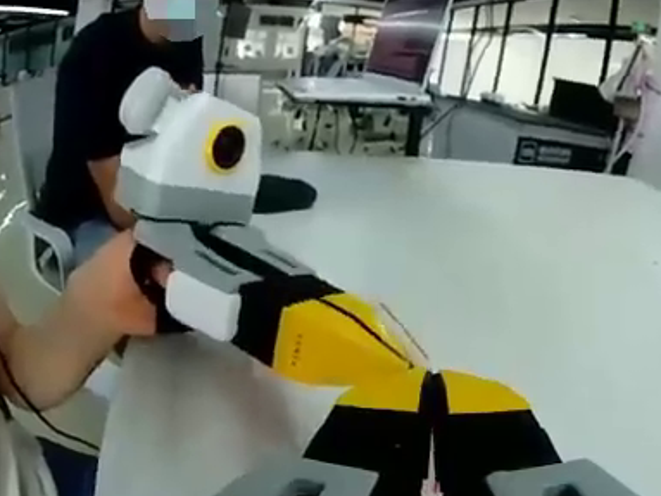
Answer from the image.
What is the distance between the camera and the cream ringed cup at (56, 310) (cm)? Not in view
